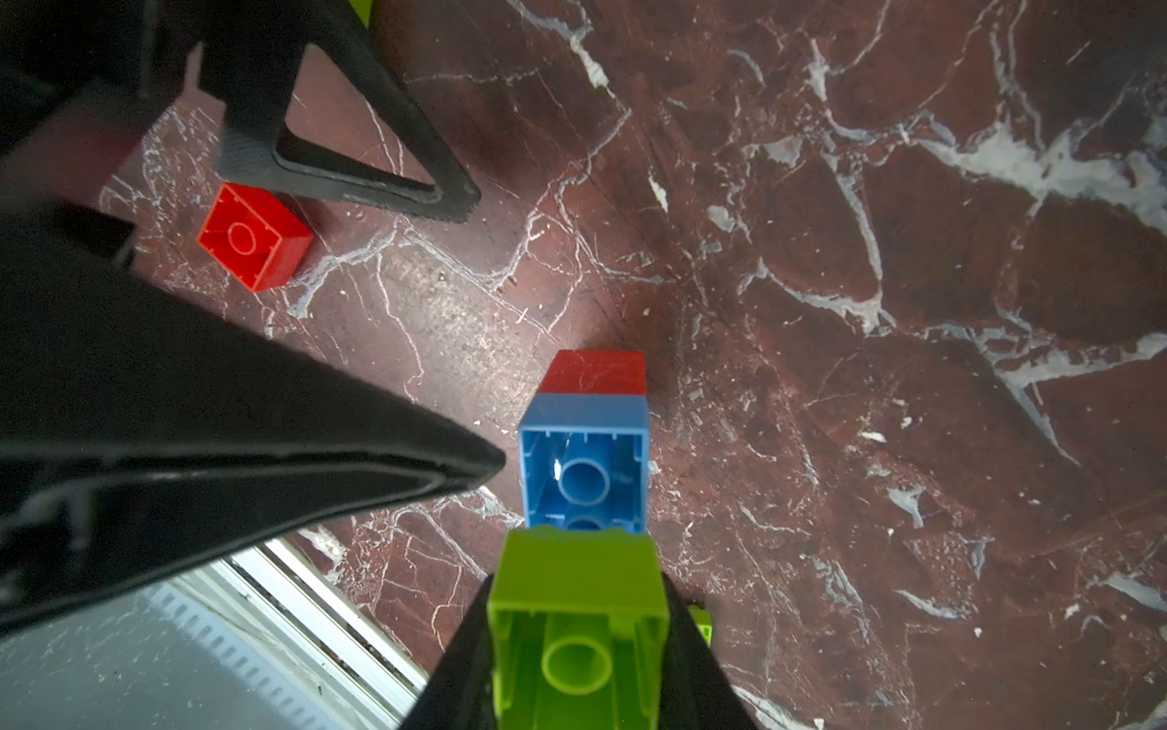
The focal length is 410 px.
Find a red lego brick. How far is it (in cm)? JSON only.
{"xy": [257, 239], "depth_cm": 18.0}
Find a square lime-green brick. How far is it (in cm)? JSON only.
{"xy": [577, 606], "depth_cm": 7.1}
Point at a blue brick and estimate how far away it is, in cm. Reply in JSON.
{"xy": [581, 434], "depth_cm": 10.6}
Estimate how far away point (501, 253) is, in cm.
18.9
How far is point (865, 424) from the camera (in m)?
0.189
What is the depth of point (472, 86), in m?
0.170
